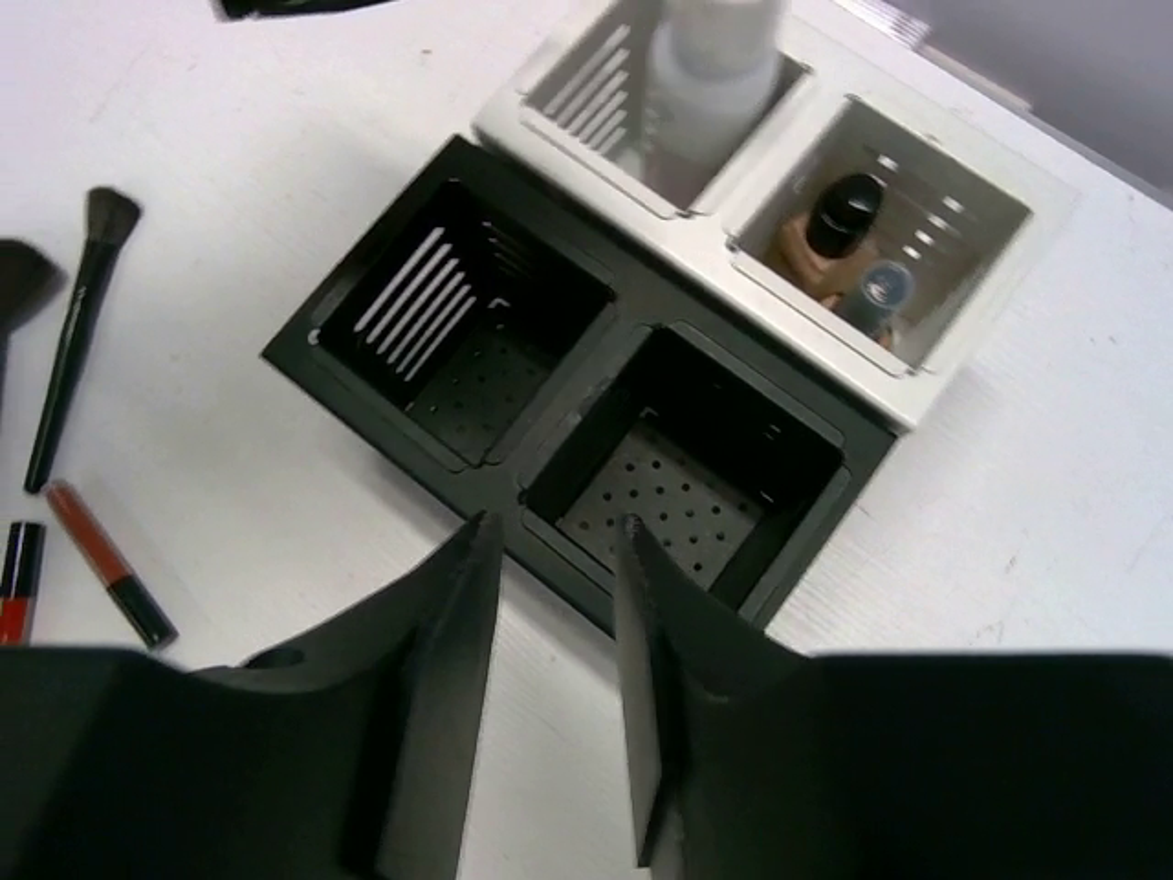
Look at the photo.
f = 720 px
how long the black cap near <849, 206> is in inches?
It comes to about 1.3 inches.
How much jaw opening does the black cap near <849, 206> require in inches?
Close to 0.8 inches.
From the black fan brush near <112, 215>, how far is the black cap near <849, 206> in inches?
roughly 15.1 inches
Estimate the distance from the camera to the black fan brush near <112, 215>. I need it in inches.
Its depth is about 15.4 inches.
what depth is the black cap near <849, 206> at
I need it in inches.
10.0 inches or so.
